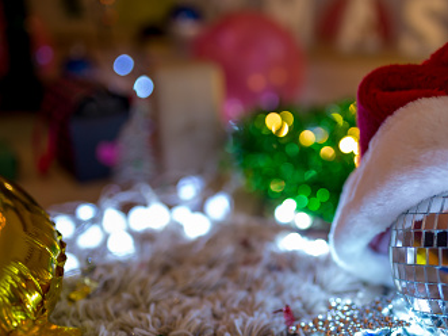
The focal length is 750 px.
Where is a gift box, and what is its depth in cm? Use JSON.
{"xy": [81, 126], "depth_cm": 140.8}
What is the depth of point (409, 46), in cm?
187.2
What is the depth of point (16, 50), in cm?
198.6
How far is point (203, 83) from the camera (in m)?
1.438
